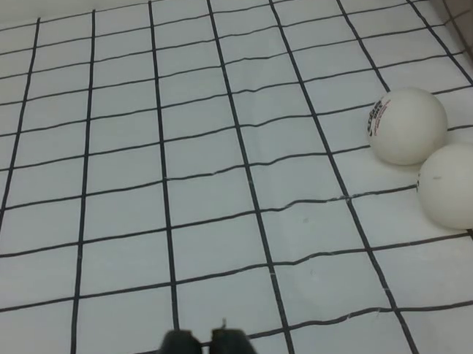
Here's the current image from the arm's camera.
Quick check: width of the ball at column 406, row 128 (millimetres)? About 40 mm
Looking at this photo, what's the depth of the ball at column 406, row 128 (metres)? About 0.348 m
